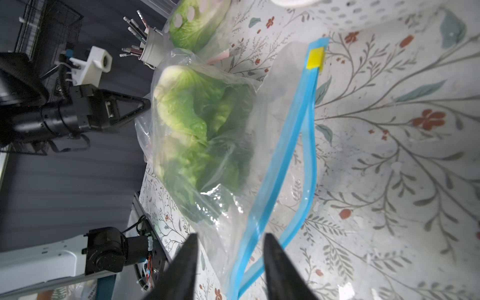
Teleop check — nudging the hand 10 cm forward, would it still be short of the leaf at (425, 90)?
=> No.
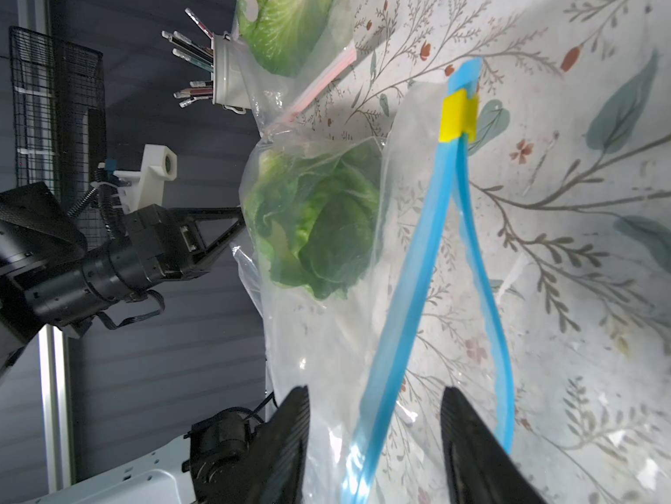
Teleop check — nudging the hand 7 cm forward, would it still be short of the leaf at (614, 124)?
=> No.
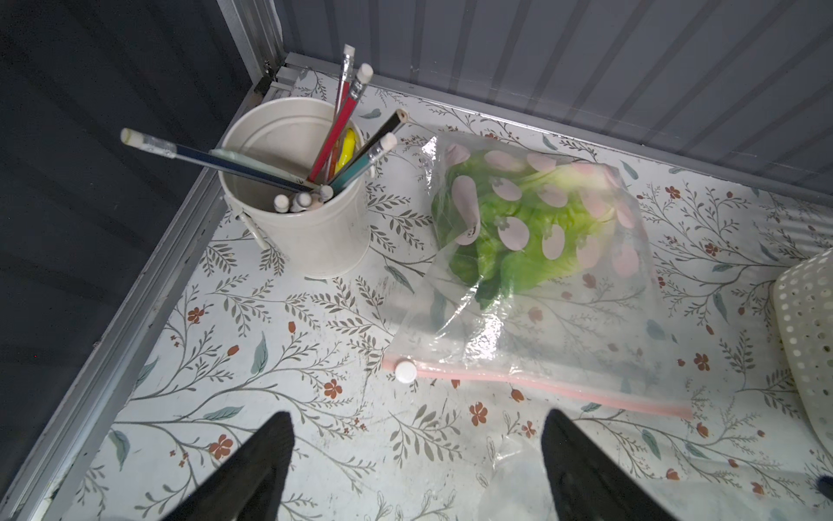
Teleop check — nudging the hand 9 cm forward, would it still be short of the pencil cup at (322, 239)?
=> Yes.
